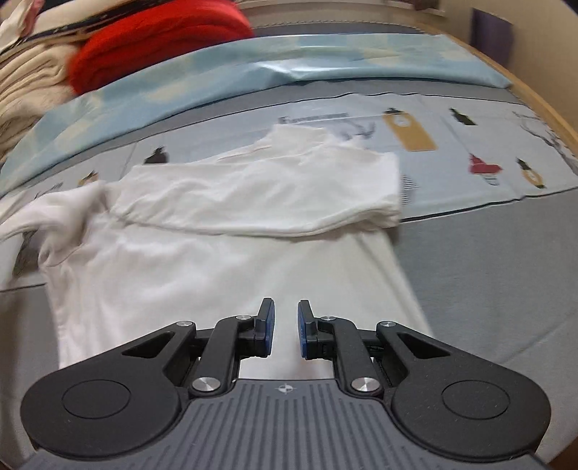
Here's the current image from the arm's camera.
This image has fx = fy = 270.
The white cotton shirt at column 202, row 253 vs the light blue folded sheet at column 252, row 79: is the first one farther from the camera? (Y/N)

N

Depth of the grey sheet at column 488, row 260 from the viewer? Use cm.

I'd say 26.5 centimetres.

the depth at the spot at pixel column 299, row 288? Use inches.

It's roughly 10.6 inches from the lens.

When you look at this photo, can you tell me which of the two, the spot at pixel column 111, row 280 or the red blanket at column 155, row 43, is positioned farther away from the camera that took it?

The red blanket at column 155, row 43 is deeper.

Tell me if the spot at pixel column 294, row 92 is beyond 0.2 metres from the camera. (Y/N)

Y

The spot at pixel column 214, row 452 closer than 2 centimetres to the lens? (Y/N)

N

